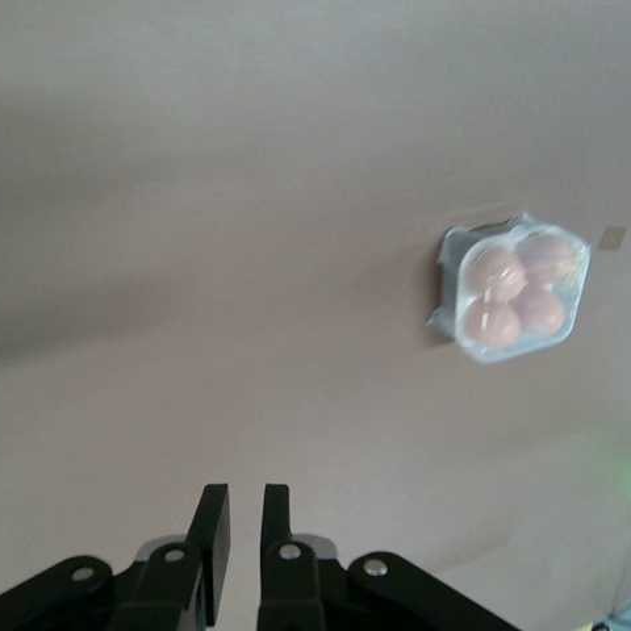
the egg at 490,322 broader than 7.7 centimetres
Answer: No.
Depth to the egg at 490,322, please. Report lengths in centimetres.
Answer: 40.6 centimetres.
